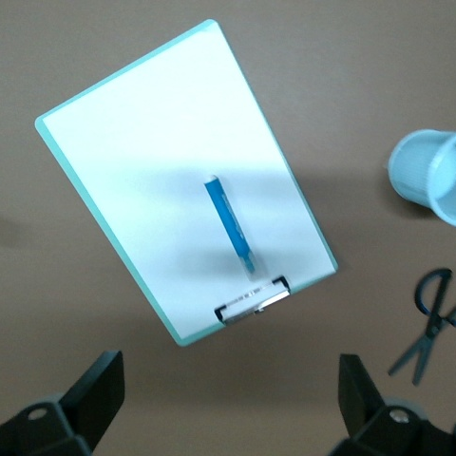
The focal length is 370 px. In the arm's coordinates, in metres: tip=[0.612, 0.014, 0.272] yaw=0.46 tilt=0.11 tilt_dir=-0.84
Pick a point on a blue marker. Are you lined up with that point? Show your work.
Blue marker: pixel (215, 189)
Spot straight below the gripper: (240, 232)
Gap right in the picture ~ -0.026 m
Gap up in the picture ~ 0.050 m
Picture right, in the arm's axes = (cos(yaw), sin(yaw)) = (cos(0.46), sin(0.46)) = (0.896, 0.444)
Picture up, in the arm's axes = (-sin(yaw), cos(yaw)) = (-0.444, 0.896)
Move = gap right * picture right + gap up * picture up = -0.026 * (0.896, 0.444) + 0.050 * (-0.444, 0.896) = (-0.045, 0.033) m
New position = tip + move = (0.612, 0.014) + (-0.045, 0.033) = (0.567, 0.047) m
Length of the move = sqrt((-0.045)**2 + 0.033**2) = 0.056 m
Lined up (within 0.02 m)? 0.056 >= 0.02, so no
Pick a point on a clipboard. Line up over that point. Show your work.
Clipboard: pixel (175, 121)
Spot straight below the gripper: (240, 232)
Gap right in the picture ~ -0.068 m
Gap up in the picture ~ 0.123 m
Picture right, in the arm's axes = (cos(yaw), sin(yaw)) = (cos(0.46), sin(0.46)) = (0.896, 0.444)
Picture up, in the arm's axes = (-sin(yaw), cos(yaw)) = (-0.444, 0.896)
Move = gap right * picture right + gap up * picture up = -0.068 * (0.896, 0.444) + 0.123 * (-0.444, 0.896) = (-0.116, 0.080) m
New position = tip + move = (0.612, 0.014) + (-0.116, 0.080) = (0.496, 0.094) m
Length of the move = sqrt((-0.116)**2 + 0.080**2) = 0.141 m
Lined up already (within 0.02 m)? 0.141 >= 0.02, so no
